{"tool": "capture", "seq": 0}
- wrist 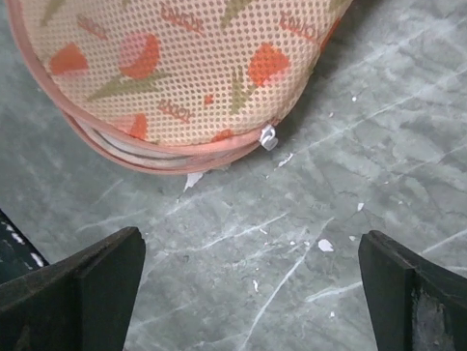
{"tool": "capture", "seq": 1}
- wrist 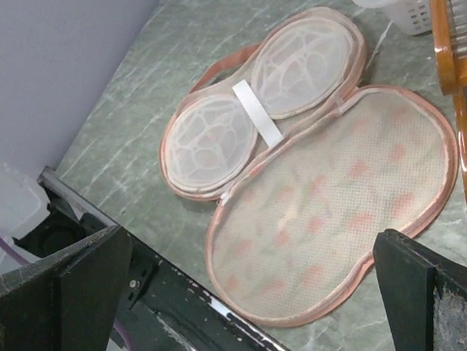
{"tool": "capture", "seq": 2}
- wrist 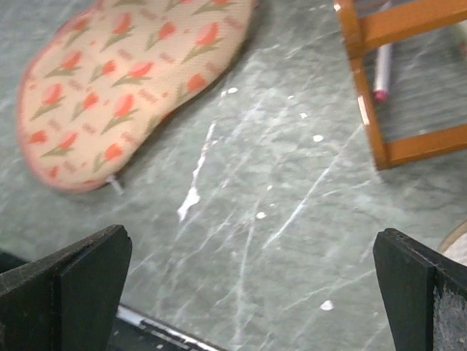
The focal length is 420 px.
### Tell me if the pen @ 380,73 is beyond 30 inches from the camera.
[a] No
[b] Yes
a

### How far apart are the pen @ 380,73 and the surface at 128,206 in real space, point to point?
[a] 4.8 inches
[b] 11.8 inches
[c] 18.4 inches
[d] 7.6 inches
b

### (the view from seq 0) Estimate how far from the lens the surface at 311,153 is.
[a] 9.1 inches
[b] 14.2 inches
a

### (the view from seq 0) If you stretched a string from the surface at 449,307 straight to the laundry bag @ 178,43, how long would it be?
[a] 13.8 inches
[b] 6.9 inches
b

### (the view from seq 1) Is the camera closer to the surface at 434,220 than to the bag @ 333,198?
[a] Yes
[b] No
a

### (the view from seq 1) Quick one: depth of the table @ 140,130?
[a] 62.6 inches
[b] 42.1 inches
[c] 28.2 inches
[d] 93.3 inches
c

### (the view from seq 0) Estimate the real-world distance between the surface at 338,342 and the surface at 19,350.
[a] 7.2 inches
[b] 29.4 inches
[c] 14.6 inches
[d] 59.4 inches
a

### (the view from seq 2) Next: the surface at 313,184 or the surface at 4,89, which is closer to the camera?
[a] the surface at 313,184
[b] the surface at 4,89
a

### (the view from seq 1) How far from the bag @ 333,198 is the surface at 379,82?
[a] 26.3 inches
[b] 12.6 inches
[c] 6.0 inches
c

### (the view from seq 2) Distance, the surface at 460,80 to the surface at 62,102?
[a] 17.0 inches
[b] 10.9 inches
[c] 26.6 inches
a

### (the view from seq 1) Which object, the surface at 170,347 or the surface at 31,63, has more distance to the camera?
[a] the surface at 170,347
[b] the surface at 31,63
b

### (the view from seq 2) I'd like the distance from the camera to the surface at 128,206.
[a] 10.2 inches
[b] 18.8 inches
b

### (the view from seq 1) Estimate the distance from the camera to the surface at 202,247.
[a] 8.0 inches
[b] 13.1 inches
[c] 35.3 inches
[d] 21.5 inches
d

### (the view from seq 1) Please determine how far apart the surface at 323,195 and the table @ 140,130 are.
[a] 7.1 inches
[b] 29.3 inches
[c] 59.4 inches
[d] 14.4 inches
d

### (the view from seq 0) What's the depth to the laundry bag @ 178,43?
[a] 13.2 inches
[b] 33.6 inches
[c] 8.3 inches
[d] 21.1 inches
c

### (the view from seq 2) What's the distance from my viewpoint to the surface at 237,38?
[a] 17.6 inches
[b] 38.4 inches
a

